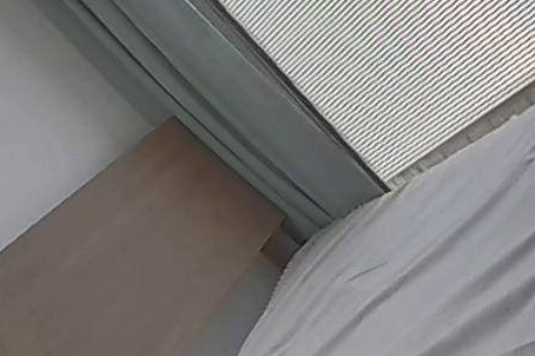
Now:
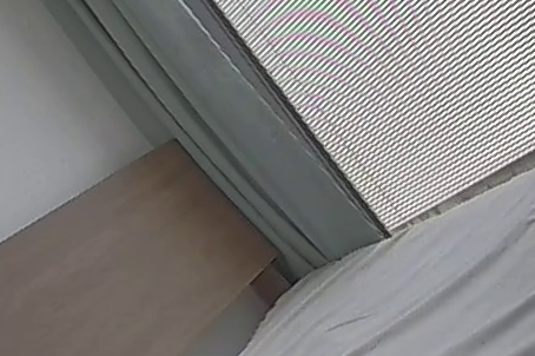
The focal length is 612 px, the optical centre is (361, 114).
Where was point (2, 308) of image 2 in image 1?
[34, 295]
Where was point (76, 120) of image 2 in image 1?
[75, 108]
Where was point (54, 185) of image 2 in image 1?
[65, 173]
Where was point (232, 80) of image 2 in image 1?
[227, 54]
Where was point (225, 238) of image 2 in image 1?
[234, 207]
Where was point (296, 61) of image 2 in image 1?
[286, 31]
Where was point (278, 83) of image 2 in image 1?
[270, 53]
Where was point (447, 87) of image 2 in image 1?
[434, 43]
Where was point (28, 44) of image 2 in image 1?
[21, 38]
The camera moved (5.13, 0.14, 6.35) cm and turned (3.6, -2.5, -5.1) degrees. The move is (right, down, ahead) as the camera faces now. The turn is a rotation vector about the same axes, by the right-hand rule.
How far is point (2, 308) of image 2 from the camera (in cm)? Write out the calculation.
Same point in image 1: (34, 295)
Lens distortion: too large to triangulate
Estimated depth ≈ 100.0 cm
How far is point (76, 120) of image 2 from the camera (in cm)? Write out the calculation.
Same point in image 1: (75, 108)
Lens distortion: too large to triangulate
Estimated depth ≈ 142.0 cm
